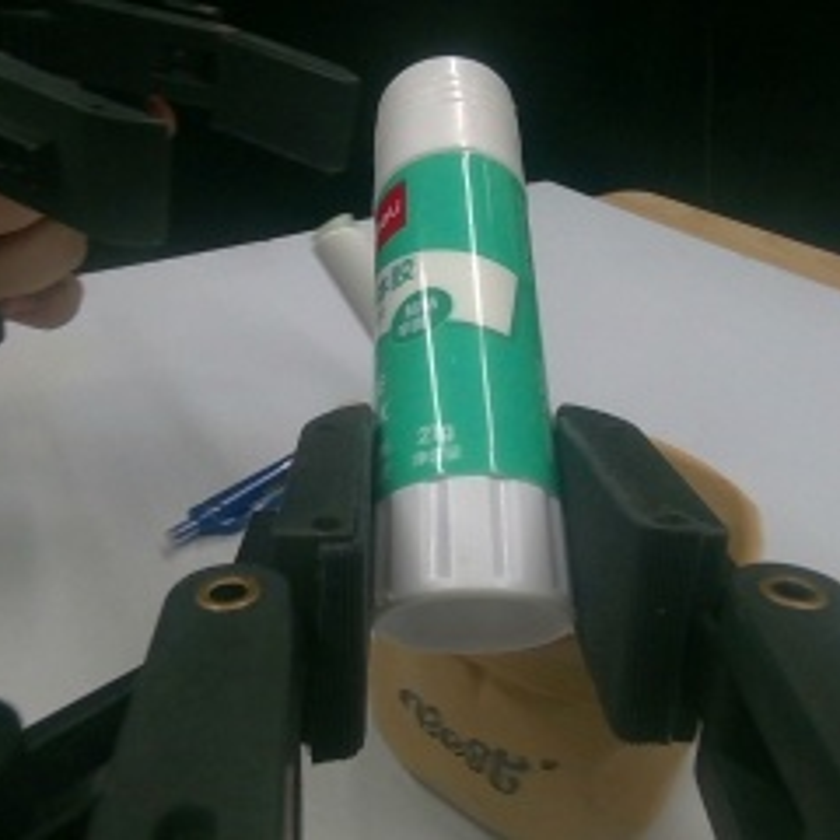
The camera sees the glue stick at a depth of three inches.
